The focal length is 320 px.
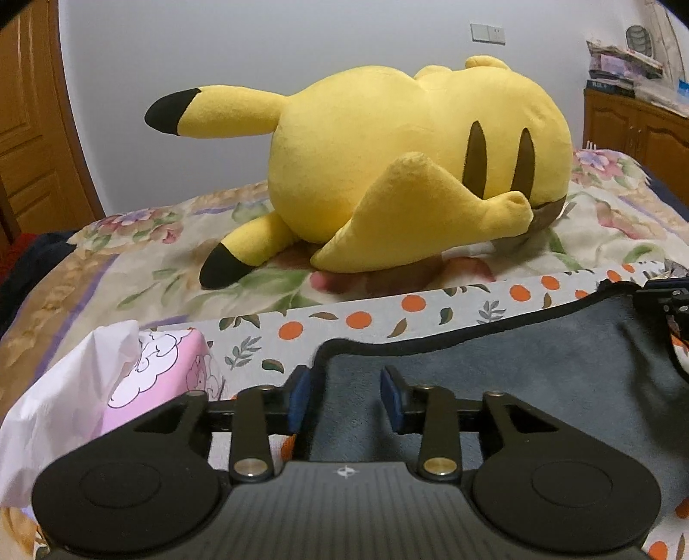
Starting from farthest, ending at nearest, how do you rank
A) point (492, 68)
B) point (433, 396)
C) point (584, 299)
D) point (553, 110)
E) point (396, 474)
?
1. point (492, 68)
2. point (553, 110)
3. point (584, 299)
4. point (433, 396)
5. point (396, 474)

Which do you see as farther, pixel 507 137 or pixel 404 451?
pixel 507 137

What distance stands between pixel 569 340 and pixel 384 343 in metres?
0.14

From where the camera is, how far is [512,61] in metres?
1.02

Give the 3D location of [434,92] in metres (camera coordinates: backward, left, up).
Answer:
(-0.299, -0.099, 0.233)

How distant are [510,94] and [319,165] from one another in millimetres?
235

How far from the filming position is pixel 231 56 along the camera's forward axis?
0.97 metres

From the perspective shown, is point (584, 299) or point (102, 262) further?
point (102, 262)

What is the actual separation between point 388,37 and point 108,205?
155.7 centimetres

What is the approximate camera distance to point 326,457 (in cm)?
15.2

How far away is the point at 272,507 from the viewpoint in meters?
0.05

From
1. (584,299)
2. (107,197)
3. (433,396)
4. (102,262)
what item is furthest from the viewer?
(107,197)

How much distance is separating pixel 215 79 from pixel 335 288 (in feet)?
4.12

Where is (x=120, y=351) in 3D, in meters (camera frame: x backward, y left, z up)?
(-0.150, 0.132, -0.031)

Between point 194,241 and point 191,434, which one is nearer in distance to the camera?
point 191,434

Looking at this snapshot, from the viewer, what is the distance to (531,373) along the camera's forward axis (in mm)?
182

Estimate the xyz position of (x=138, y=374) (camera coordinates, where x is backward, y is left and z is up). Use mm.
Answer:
(-154, 121, -44)

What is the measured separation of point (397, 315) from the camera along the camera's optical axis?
260mm

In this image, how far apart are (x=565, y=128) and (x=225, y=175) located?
134.1 cm

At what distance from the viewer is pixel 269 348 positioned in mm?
247

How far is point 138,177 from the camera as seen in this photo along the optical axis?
48.17 inches

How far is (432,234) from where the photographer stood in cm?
26.6

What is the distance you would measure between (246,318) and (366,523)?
0.26m
